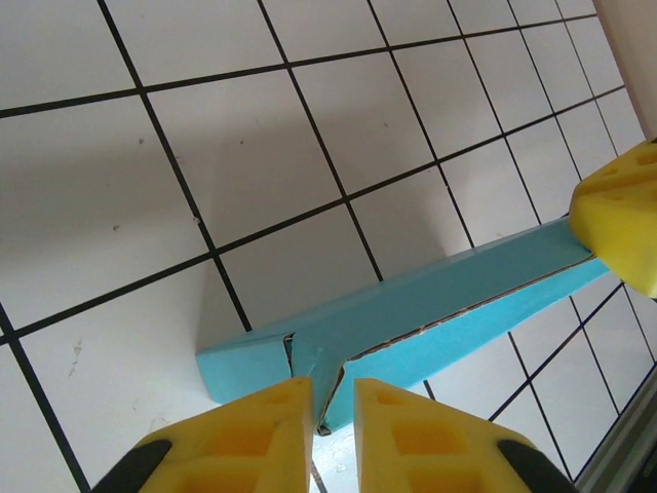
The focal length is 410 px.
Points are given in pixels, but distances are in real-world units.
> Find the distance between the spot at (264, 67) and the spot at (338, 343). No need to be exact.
9 inches
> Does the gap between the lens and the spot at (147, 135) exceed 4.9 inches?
Yep
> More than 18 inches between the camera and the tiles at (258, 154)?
Nope
